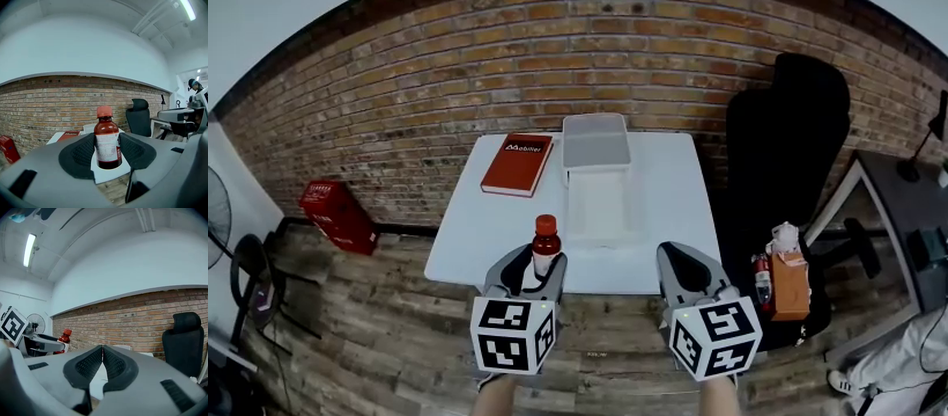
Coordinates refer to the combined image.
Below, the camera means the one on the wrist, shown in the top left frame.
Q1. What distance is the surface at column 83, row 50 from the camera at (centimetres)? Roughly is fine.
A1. 53 centimetres, roughly.

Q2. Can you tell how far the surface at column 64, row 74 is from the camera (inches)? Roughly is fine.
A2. I'd say 22 inches.

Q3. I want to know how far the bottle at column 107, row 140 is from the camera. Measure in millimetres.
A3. Looks like 83 millimetres.

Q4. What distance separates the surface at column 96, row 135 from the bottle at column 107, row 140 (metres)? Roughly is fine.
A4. About 0.02 metres apart.

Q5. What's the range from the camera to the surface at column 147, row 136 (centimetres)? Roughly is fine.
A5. Estimated at 72 centimetres.

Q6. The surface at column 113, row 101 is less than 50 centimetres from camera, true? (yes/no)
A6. No

